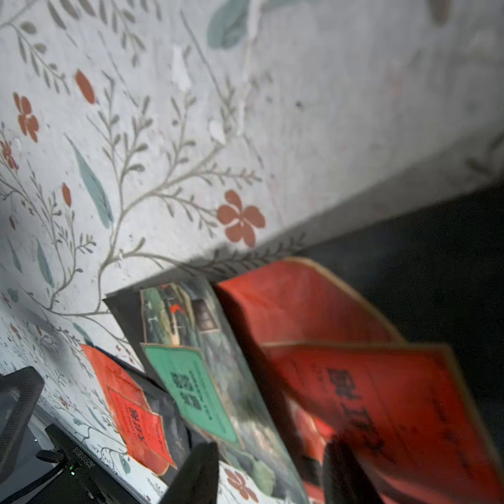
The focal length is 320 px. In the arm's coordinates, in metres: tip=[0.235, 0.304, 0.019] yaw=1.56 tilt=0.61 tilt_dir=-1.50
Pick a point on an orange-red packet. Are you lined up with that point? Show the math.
Orange-red packet: at (374, 393)
Spot straight below the gripper: (288, 441)
Error right in the picture ~ 0.021 m
Error up in the picture ~ 0.029 m
Picture right, in the arm's axes = (cos(yaw), sin(yaw)) = (cos(1.56), sin(1.56)) = (0.011, 1.000)
Picture up, in the arm's axes = (-sin(yaw), cos(yaw)) = (-1.000, 0.011)
Move = error right * picture right + error up * picture up = 0.021 * (0.011, 1.000) + 0.029 * (-1.000, 0.011) = (-0.029, 0.021) m
Goal = tip + move = (0.235, 0.304) + (-0.029, 0.021) = (0.206, 0.325) m
Length of the move = sqrt((-0.029)**2 + 0.021**2) = 0.036 m
Lined up (within 0.02 m)? 0.036 >= 0.02, so no
